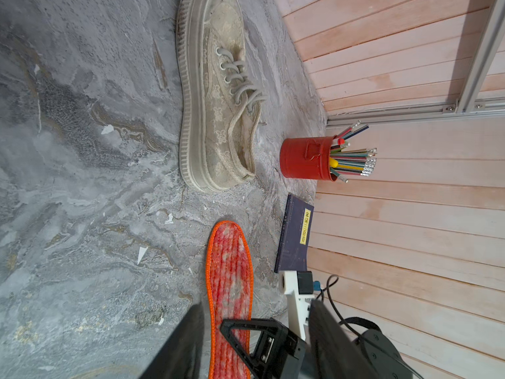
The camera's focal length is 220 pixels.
<question>Give the lateral move that would center the gripper on the red-orange insole.</question>
<answer>47 mm to the left</answer>
<question>Project the fingertip-to-beige sneaker vector onto the approach axis: how long is it?</question>
<answer>around 217 mm</answer>
<question>how far till the fingertips are even with the red-orange insole</question>
<answer>around 212 mm</answer>
<question>Determine the left-right offset of the beige sneaker from the fingertips.</question>
<answer>41 mm to the left</answer>
<question>Seen from my wrist camera, is the beige sneaker above or below my line, and how far?</question>
<answer>56 mm up</answer>
